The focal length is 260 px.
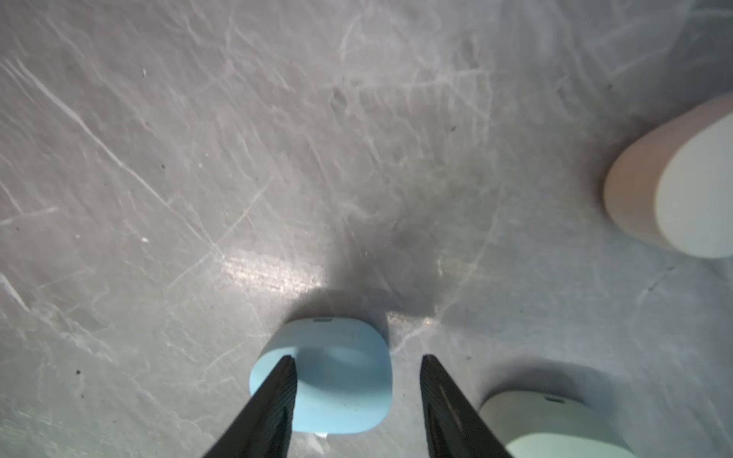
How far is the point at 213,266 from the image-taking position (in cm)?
12.4

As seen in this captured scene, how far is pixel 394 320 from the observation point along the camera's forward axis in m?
0.121

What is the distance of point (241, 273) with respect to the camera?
0.123 metres

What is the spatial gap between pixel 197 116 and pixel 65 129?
65 mm

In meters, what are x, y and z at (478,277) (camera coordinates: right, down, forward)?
(0.053, 0.023, 0.113)

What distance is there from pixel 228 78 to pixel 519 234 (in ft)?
0.443

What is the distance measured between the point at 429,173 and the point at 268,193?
70 mm

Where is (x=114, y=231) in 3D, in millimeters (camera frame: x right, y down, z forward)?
(-119, 4, 125)

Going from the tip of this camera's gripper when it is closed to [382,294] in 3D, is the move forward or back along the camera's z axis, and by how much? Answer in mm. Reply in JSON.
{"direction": "forward", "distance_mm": 25}

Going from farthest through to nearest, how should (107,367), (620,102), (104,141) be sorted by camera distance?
1. (107,367)
2. (104,141)
3. (620,102)

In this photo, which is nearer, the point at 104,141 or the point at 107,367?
the point at 104,141

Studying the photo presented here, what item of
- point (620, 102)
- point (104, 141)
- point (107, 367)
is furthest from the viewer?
point (107, 367)

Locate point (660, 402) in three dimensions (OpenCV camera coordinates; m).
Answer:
(0.138, 0.077, 0.117)

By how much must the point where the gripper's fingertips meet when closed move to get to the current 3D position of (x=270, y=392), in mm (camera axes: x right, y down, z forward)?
(-24, -4, -20)

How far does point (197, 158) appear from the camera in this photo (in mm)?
114

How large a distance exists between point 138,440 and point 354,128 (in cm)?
20.9

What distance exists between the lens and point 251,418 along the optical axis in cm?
6.5

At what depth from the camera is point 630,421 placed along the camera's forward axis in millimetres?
120

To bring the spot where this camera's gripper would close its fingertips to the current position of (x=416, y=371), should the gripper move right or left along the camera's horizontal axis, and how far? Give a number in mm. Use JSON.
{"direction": "right", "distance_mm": 30}

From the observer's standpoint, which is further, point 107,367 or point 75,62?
point 107,367

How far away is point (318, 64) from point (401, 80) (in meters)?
0.033

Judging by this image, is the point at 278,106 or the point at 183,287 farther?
the point at 183,287

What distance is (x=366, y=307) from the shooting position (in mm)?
121

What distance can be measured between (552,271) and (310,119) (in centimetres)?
11.8

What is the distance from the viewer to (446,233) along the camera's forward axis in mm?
110

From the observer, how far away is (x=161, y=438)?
150mm

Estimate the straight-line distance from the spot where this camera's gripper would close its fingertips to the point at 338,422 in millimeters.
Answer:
25
